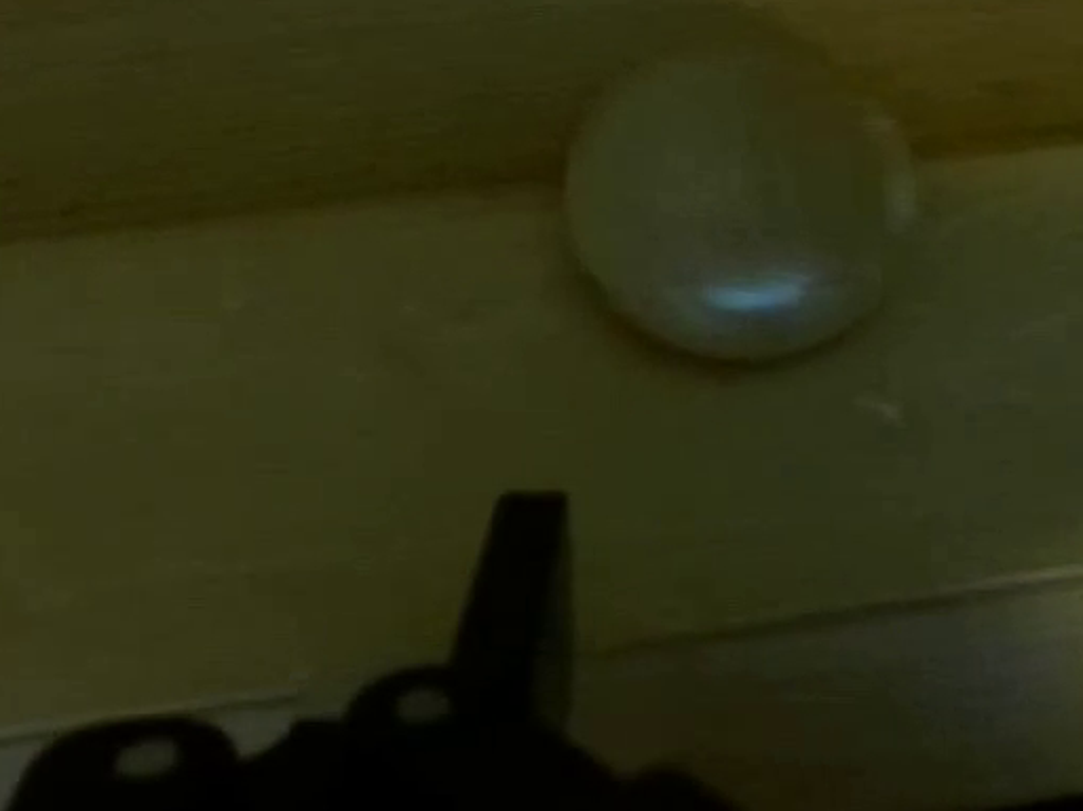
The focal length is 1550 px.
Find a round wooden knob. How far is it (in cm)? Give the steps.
Position in the image: (737, 203)
Edges: (569, 236), (913, 172)
Span in pixels = sqrt((913 - 569)**2 + (236 - 172)**2) = 350 px
Real span ~ 4.5 cm
Distance from the camera = focal length * real span / span in pixels = 1550 * 4.5 / 350 = 19.9 cm
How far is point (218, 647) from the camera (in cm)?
18.4
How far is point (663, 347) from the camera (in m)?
0.200
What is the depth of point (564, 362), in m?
0.200
